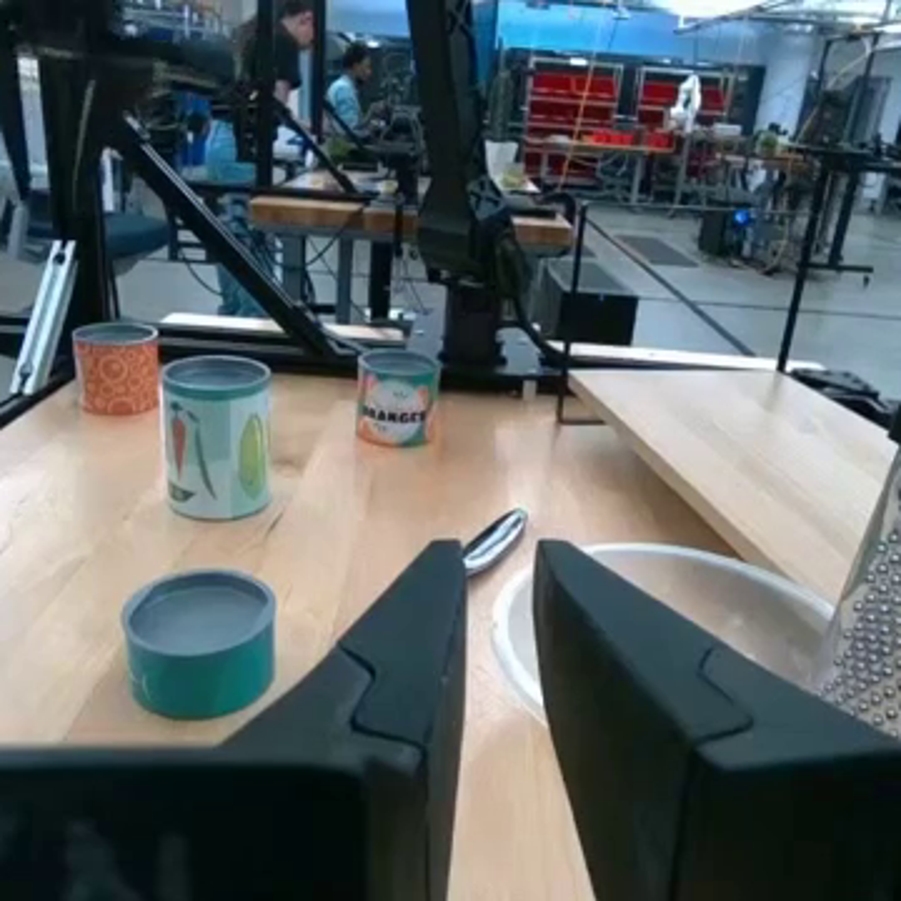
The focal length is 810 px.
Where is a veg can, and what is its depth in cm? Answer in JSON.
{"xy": [218, 386], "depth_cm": 46.6}
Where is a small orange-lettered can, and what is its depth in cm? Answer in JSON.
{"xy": [113, 346], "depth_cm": 62.6}
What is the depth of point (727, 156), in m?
4.009
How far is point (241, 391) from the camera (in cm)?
47.0
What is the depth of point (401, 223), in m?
1.866
